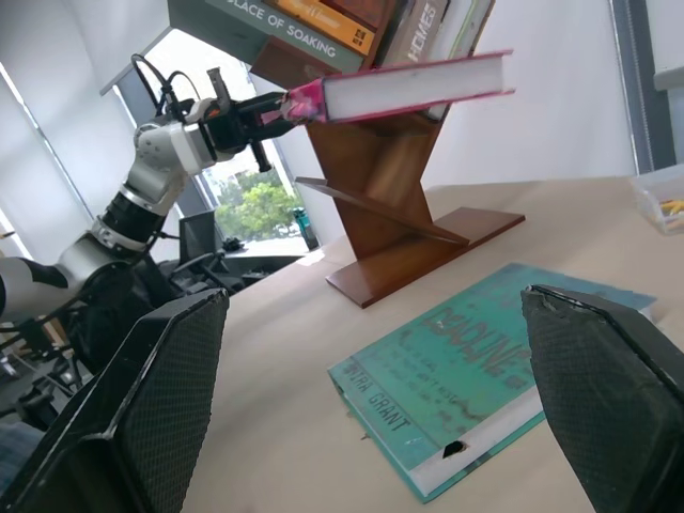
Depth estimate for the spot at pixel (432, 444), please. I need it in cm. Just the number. 27.8
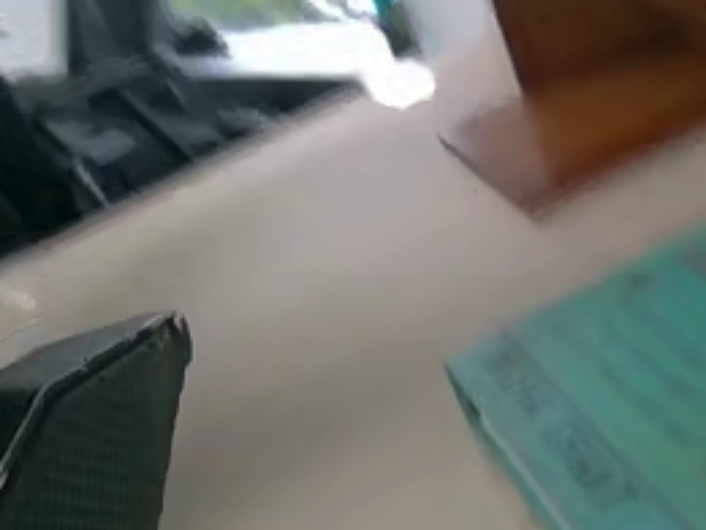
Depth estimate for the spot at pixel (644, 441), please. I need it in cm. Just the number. 34.2
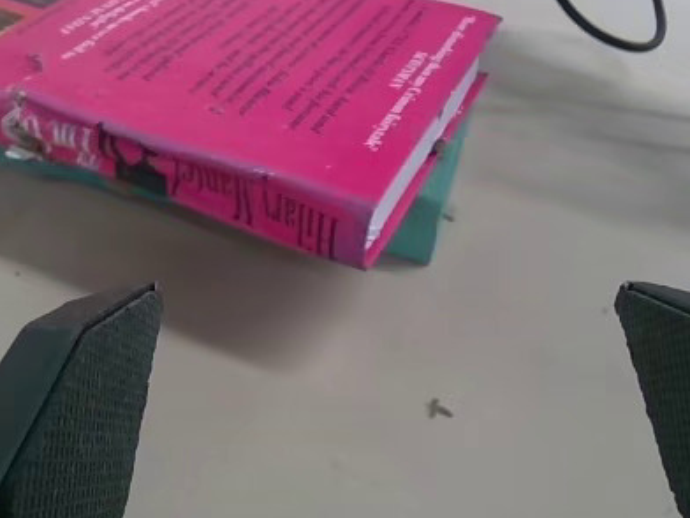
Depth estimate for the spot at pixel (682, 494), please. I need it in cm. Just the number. 8.6
